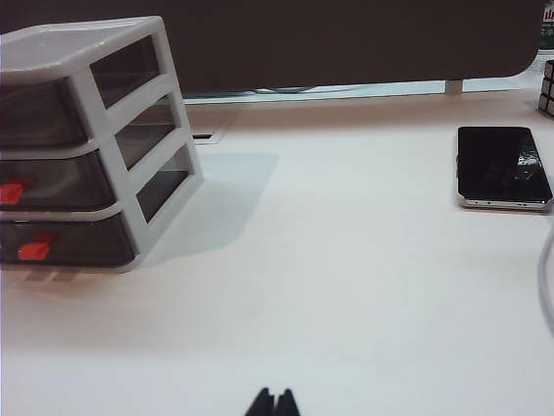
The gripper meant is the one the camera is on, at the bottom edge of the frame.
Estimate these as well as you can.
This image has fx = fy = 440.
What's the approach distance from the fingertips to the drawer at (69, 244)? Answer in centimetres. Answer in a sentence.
For the fingertips to be even with the drawer at (69, 244), the arm must advance 22 centimetres.
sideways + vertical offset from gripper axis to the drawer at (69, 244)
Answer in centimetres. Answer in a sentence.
The gripper should go 19 centimetres to the left and 10 centimetres down.
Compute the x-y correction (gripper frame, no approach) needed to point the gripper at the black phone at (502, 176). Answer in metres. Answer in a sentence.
Move the gripper 0.17 metres to the right and 0.09 metres down.
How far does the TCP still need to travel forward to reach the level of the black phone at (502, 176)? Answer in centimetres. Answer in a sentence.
For the fingertips to be even with the black phone at (502, 176), the arm must advance 32 centimetres.
